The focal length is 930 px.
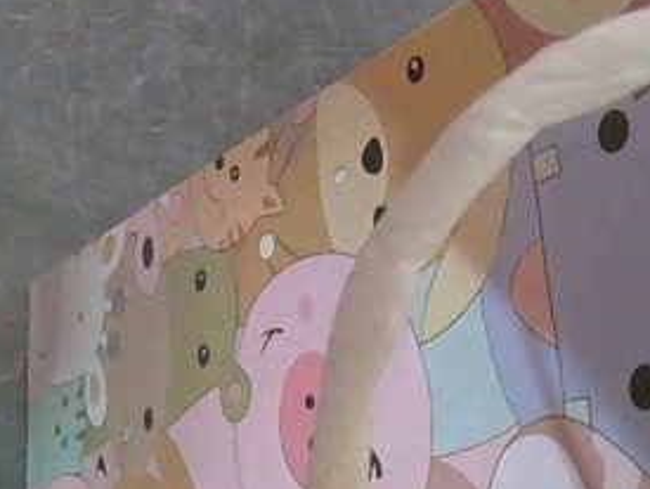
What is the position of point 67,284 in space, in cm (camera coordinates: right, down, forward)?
(-7.8, 1.3, 28.5)

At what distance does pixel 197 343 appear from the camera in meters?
0.205

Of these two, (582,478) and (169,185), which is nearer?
(582,478)

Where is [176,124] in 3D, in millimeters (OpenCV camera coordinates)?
(-58, -46, 371)

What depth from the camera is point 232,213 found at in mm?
201

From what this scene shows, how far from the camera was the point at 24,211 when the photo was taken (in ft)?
1.060

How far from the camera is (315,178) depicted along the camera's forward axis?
0.575 ft

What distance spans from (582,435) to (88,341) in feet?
0.570

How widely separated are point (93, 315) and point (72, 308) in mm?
17

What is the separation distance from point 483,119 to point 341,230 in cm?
8.2

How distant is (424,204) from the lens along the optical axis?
8.6 cm

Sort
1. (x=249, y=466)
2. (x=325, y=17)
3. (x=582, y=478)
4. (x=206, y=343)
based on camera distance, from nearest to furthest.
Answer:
(x=582, y=478), (x=249, y=466), (x=206, y=343), (x=325, y=17)

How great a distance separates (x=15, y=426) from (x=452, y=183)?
0.251m

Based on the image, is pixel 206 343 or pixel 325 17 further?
pixel 325 17

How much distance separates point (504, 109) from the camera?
0.084m

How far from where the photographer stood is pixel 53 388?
0.932 feet

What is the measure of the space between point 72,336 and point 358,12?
24.0 cm

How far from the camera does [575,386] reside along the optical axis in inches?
4.91

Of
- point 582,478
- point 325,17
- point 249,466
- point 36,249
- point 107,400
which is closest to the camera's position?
point 582,478

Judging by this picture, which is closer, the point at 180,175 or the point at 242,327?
the point at 242,327

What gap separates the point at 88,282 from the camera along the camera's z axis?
27.0cm

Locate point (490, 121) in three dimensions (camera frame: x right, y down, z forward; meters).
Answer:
(0.015, -0.011, 0.084)

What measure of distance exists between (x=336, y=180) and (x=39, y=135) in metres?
0.195
